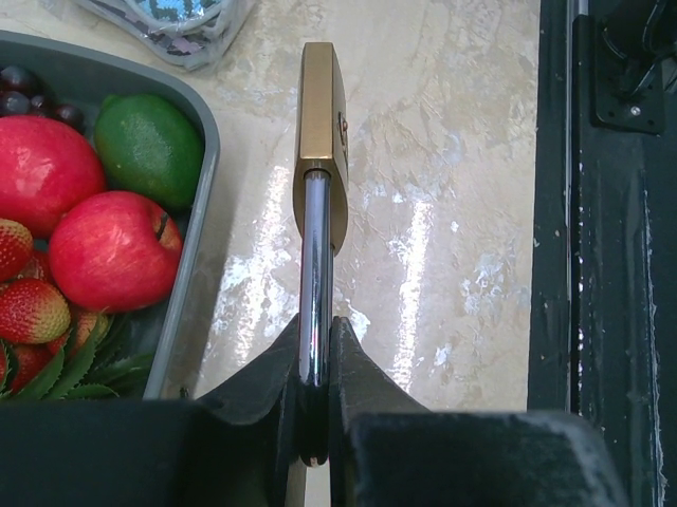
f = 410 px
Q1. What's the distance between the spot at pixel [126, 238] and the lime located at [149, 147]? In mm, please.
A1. 68 mm.

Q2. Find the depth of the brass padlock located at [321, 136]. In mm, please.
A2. 112 mm.

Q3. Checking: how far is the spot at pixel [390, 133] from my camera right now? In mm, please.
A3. 363 mm.

